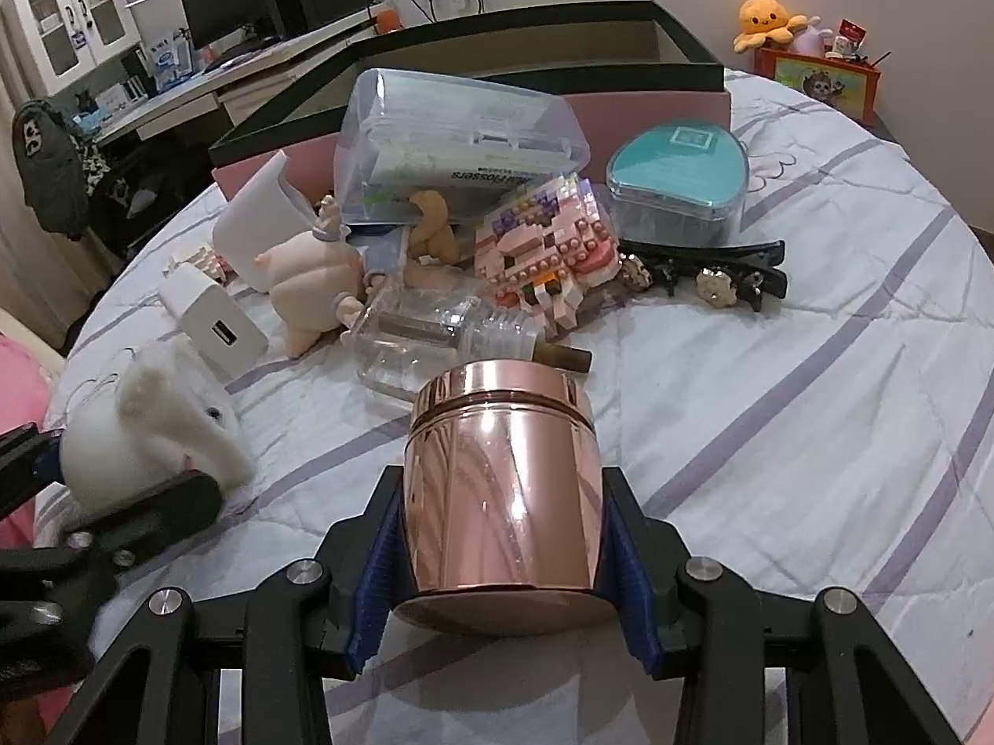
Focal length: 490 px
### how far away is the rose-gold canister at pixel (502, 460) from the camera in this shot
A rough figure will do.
0.09 m

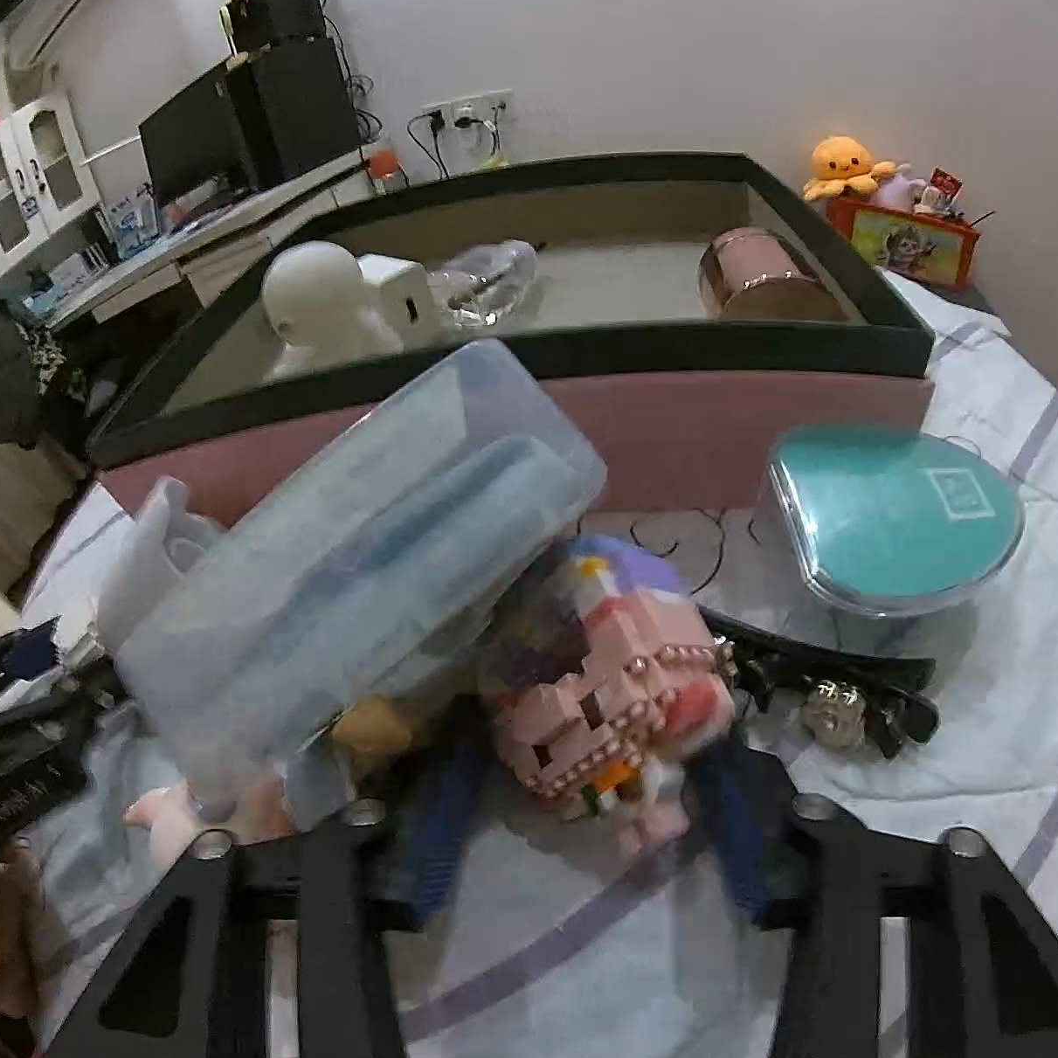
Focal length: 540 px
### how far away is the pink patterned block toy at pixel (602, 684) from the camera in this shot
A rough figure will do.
0.09 m

